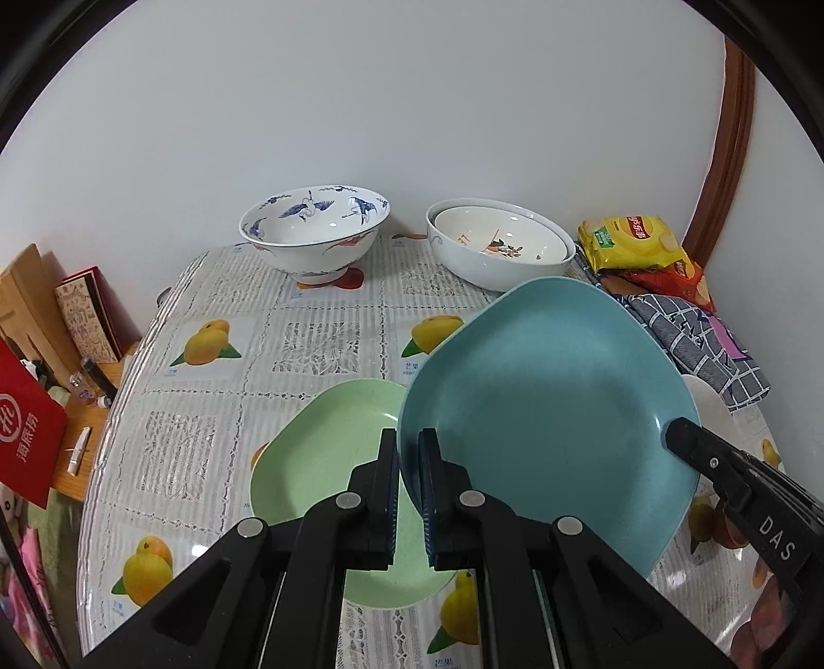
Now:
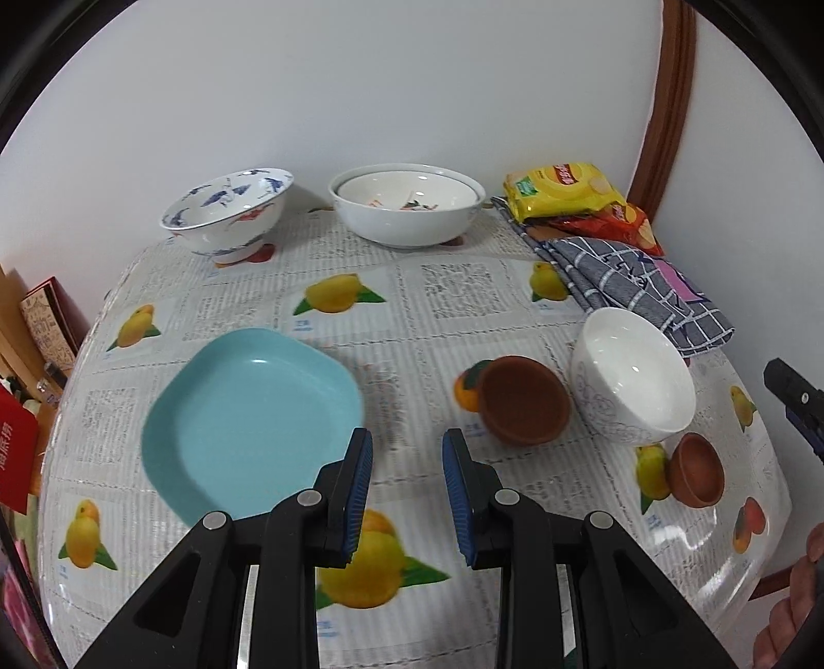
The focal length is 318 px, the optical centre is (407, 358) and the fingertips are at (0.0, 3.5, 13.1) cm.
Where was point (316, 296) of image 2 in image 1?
[423, 338]
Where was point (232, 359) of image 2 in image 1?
[351, 409]
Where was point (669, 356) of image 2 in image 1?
[724, 419]
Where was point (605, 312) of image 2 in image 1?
[684, 379]
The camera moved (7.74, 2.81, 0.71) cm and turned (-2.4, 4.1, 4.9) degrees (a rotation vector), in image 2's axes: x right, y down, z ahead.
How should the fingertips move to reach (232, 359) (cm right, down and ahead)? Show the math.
Match in image 1: (351, 409)
Lens distortion: too large to triangulate
Depth: about 21.5 cm
Right of the camera: about -13.3 cm
Down from the camera: about 0.1 cm
Offset = (right, down, depth) - fingertips = (-13.3, 0.1, 21.5) - (0.0, 3.5, 13.1) = (-13.3, -3.4, 8.4) cm
Between the fingers? no
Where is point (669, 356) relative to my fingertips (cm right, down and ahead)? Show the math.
Match in image 1: (724, 419)
Lens distortion: too large to triangulate
Depth: about 21.1 cm
Right of the camera: about 23.3 cm
Down from the camera: about -0.2 cm
Offset = (right, down, depth) - fingertips = (23.3, -0.2, 21.1) - (0.0, 3.5, 13.1) = (23.3, -3.7, 8.0) cm
Between the fingers? no
